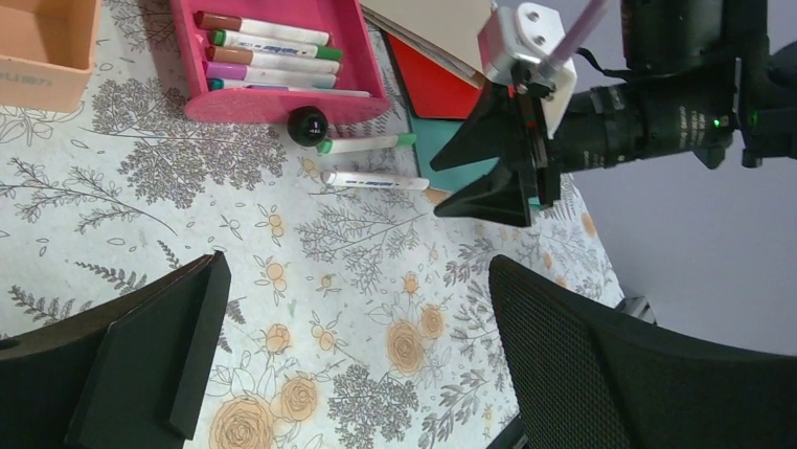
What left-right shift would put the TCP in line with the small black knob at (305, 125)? About 3.9 cm left, I think.
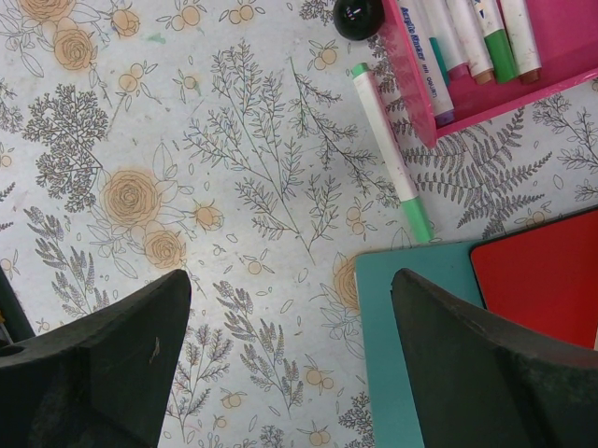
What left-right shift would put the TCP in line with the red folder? About 16.4 cm right, I think.
